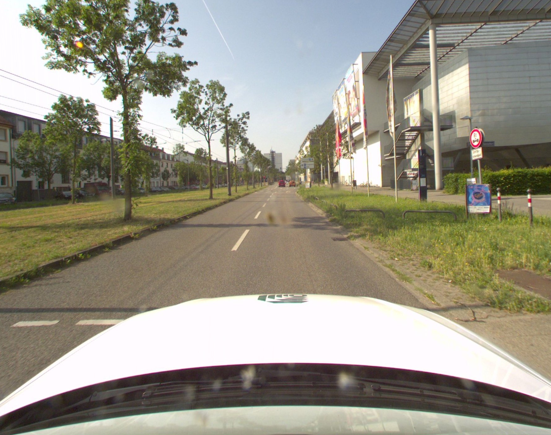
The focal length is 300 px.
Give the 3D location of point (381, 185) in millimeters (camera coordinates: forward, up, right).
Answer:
(44332, 4831, 15829)

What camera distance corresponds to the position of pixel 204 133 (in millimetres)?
23108

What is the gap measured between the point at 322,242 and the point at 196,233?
390cm

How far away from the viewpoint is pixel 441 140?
91.0ft

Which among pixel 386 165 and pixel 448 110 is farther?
pixel 386 165

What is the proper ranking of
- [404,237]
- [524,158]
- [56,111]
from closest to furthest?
1. [404,237]
2. [56,111]
3. [524,158]

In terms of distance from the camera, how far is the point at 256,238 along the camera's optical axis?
27.5 feet

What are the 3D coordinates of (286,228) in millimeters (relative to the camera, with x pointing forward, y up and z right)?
(10097, -327, 376)

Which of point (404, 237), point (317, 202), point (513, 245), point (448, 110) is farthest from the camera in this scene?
point (448, 110)

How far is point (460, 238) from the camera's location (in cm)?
668

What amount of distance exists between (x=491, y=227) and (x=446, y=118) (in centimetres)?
2737

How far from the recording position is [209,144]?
23.5 meters

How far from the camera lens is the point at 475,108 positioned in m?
28.2

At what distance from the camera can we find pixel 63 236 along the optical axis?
341 inches

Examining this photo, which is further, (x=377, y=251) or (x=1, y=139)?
(x=1, y=139)

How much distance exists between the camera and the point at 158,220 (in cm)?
1133

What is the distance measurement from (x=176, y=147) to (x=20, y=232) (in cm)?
4117

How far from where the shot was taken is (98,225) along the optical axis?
10189 millimetres

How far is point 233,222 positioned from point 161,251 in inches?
195

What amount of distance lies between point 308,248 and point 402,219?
4572 millimetres

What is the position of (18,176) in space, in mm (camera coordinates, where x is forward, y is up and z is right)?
(43091, 5826, -36608)

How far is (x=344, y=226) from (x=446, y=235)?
3532mm

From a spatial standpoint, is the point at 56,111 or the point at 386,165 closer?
the point at 56,111
